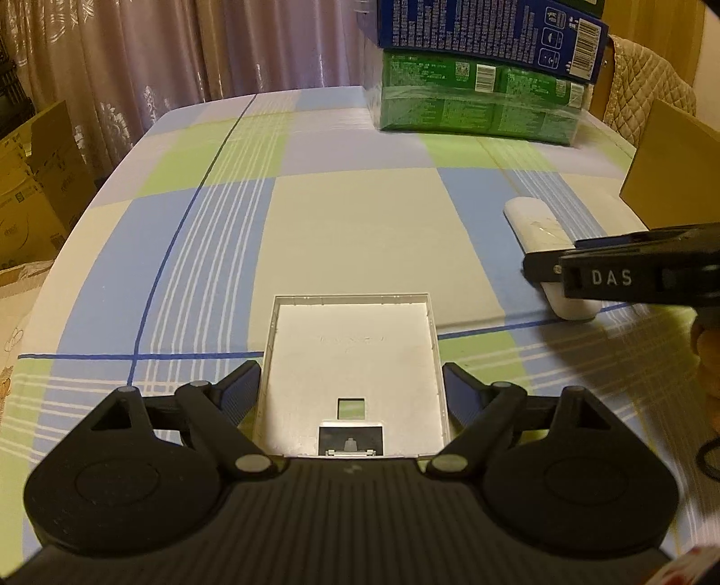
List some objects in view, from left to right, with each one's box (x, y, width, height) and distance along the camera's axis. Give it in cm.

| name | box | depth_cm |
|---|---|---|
| blue box | [357, 0, 251, 83] | 24.1 |
| green box | [364, 40, 221, 104] | 30.1 |

